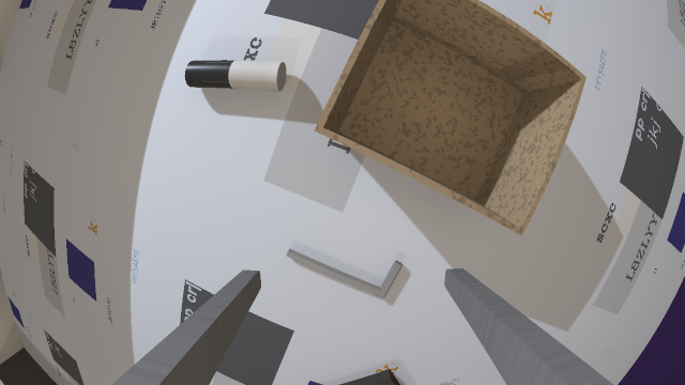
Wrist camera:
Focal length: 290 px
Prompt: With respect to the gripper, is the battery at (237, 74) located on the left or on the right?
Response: left

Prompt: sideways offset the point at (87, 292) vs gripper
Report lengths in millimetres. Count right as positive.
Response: -294

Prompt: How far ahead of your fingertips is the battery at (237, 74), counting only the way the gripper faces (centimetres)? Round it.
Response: 5

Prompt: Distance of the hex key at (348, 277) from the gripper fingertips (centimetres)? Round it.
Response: 8

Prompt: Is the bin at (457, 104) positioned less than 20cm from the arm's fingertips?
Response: Yes.

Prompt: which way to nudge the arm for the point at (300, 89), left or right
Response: left

